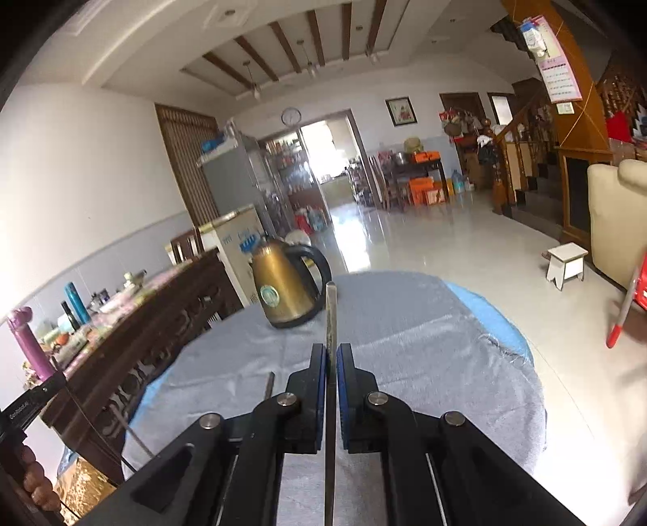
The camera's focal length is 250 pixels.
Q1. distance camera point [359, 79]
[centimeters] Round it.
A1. Estimated at 343 cm.

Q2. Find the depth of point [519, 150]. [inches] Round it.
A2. The camera is 80 in from point [519, 150].

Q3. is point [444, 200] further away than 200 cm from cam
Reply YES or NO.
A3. YES

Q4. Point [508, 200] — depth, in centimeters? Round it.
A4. It's about 236 cm away.

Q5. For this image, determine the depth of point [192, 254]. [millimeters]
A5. 1454 mm or so.

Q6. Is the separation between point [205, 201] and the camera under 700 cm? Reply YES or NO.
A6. YES

